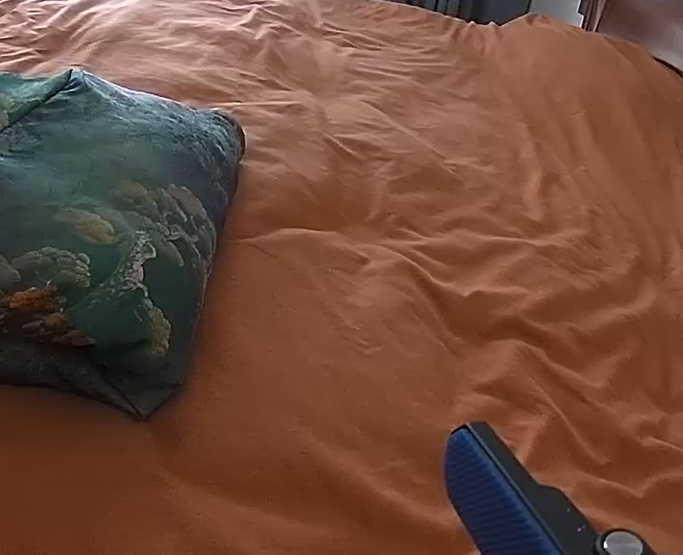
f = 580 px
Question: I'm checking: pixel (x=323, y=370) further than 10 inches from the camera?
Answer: Yes

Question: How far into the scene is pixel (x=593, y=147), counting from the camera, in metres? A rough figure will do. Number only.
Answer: 0.92

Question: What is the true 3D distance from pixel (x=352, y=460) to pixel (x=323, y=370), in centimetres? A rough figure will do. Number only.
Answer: 8

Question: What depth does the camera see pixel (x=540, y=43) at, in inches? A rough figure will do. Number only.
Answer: 51

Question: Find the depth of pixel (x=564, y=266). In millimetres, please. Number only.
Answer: 597

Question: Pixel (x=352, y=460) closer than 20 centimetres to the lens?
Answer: No

